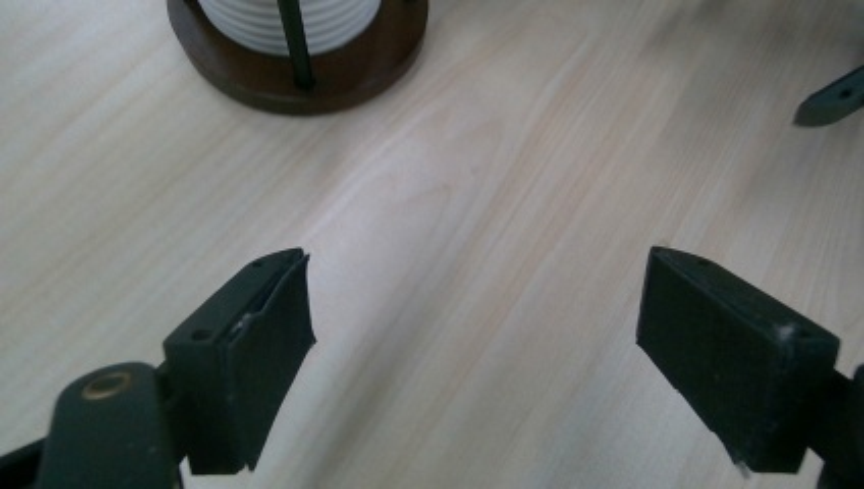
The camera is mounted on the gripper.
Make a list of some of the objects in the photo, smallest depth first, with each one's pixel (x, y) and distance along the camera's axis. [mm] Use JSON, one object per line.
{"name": "black plastic part", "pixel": [109, 428], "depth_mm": 64}
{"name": "black plastic part", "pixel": [231, 365], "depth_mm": 78}
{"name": "black plastic part", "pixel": [754, 369], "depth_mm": 80}
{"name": "black plastic part", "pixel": [844, 96], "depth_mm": 155}
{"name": "dark brown wooden holder", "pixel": [347, 76], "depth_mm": 176}

